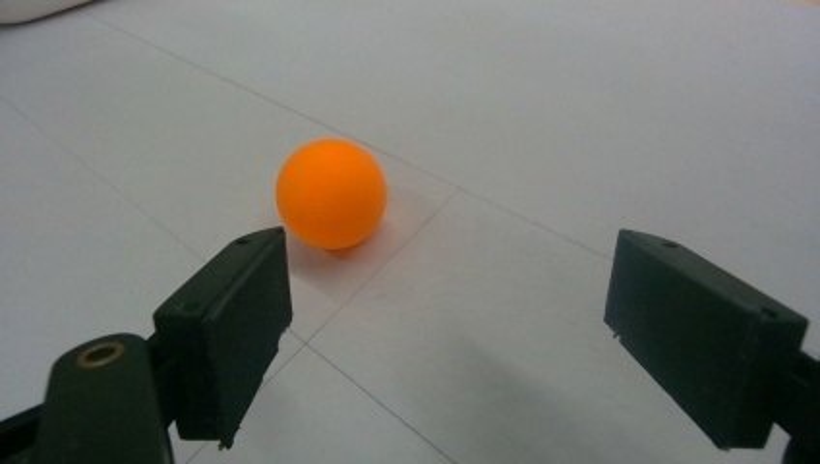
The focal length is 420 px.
### In the real world, how wide is the orange ball located at column 331, row 186? In millimetres, please. Number only.
37

